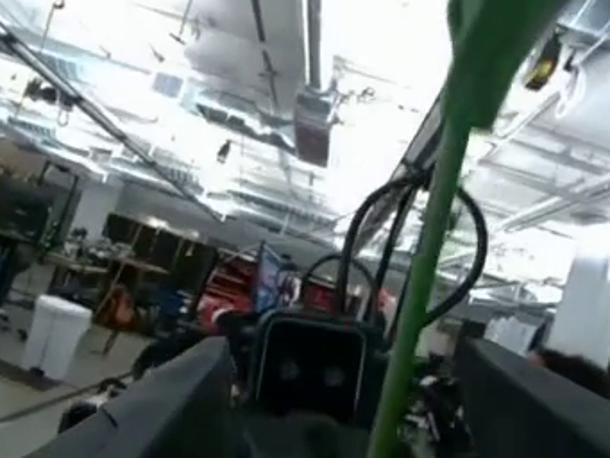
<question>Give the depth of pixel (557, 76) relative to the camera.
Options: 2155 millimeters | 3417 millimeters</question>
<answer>3417 millimeters</answer>
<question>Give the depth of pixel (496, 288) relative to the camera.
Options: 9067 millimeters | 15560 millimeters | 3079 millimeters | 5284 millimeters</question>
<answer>5284 millimeters</answer>
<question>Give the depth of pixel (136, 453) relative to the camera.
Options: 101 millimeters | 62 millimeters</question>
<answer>62 millimeters</answer>
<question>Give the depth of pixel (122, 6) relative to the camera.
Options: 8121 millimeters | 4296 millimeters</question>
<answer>4296 millimeters</answer>
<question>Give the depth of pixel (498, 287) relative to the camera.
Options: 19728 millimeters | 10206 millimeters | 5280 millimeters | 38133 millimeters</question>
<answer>5280 millimeters</answer>
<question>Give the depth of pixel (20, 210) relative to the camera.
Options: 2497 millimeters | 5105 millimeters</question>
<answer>5105 millimeters</answer>
